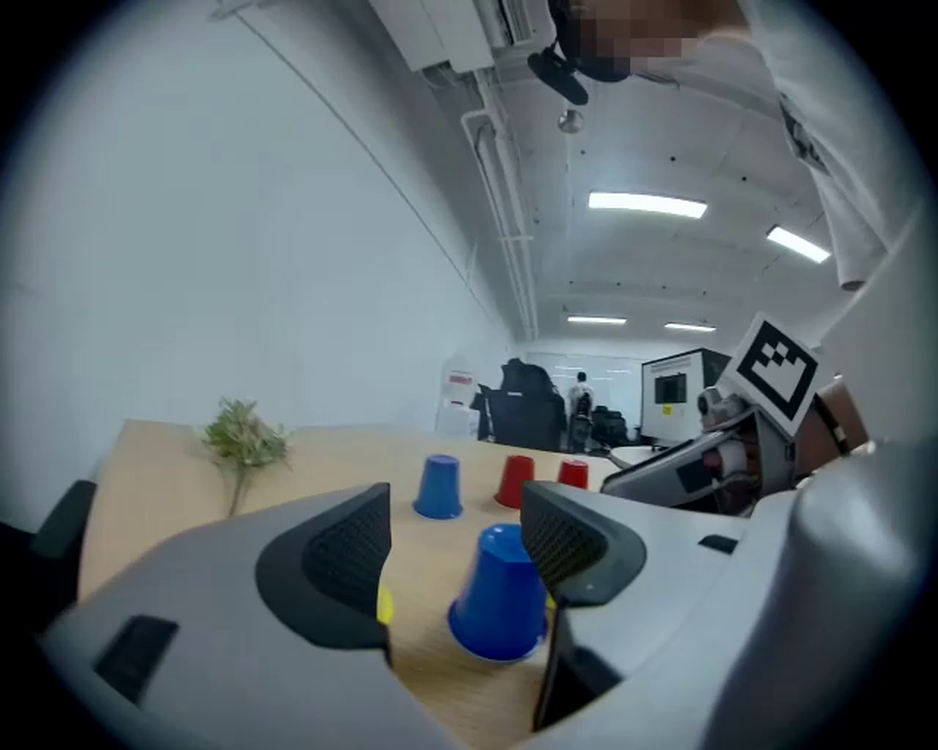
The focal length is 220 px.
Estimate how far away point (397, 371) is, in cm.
131.7
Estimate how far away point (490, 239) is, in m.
3.05
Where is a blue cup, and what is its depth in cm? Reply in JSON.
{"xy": [437, 501], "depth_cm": 27.3}
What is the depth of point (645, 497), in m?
0.12
